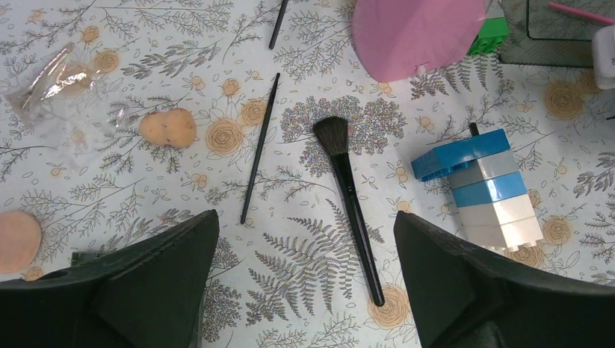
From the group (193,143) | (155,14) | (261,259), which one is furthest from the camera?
(155,14)

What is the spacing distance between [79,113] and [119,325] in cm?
35.1

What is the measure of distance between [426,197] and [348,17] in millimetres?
217

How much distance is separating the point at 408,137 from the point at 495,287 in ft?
0.93

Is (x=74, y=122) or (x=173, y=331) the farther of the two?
(x=74, y=122)

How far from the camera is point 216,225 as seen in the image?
0.15m

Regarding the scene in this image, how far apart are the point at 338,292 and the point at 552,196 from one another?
24.1 cm

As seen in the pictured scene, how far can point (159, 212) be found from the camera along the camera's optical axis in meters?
0.33

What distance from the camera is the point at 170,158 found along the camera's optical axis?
1.098 ft

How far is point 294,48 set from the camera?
1.170 feet

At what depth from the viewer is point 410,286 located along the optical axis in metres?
0.13

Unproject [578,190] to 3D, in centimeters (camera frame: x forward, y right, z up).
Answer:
(32.7, 28.0, -1.7)

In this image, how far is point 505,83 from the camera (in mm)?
348

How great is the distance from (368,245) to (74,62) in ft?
1.23

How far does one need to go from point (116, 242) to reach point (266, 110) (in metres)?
0.20

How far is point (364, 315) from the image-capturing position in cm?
30.6

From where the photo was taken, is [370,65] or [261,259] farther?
[370,65]

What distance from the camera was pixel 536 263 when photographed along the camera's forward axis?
31.4 cm

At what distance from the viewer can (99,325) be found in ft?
0.22

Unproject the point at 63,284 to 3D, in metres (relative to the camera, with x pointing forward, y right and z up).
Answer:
(0.063, -0.048, -0.022)

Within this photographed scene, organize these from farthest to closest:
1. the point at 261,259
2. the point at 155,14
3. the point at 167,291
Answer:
the point at 155,14, the point at 261,259, the point at 167,291

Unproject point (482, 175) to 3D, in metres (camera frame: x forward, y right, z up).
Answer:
(0.266, 0.146, -0.002)

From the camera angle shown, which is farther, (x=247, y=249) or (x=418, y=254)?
(x=247, y=249)
